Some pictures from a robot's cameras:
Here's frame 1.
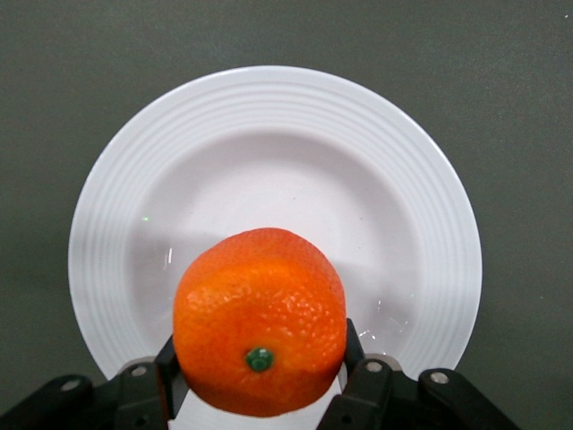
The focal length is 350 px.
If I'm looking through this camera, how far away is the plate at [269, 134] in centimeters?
Roughly 18.4 centimetres.

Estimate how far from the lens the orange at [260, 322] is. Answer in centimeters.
Roughly 10.9 centimetres.

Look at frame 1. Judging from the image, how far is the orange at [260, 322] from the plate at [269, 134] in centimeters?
Roughly 10.8 centimetres.

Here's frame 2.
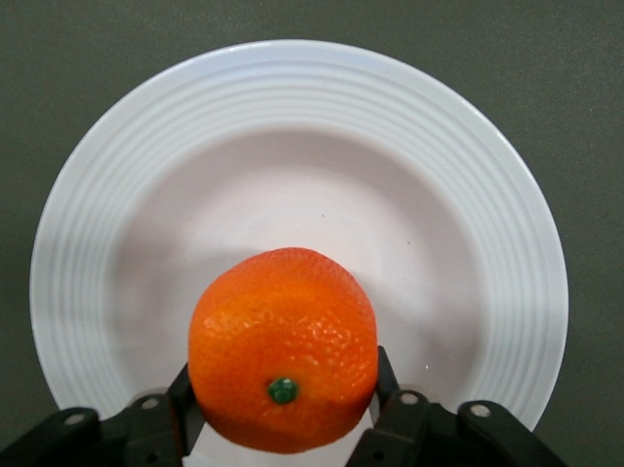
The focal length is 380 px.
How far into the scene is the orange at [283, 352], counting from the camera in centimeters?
Roughly 10.8 centimetres.

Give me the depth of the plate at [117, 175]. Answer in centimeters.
Roughly 15.3 centimetres.

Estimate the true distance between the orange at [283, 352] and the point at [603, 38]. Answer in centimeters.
Roughly 18.7 centimetres.

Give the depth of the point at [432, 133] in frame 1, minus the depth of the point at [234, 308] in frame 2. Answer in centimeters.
8.9 centimetres.

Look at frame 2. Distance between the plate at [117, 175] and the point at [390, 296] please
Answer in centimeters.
Roughly 12.9 centimetres.

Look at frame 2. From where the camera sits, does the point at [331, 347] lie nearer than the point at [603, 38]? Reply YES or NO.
YES.

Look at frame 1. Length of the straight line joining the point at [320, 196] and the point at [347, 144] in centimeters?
Roughly 3.5 centimetres.

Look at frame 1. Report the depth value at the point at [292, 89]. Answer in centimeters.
Roughly 17.4 centimetres.

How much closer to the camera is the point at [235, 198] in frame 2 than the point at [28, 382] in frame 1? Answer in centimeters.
6.9 centimetres.

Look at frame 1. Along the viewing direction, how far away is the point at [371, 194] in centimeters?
Roughly 19.0 centimetres.

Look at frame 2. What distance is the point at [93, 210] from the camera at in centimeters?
Roughly 15.4 centimetres.

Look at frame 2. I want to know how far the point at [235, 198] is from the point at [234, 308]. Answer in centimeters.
Roughly 7.0 centimetres.

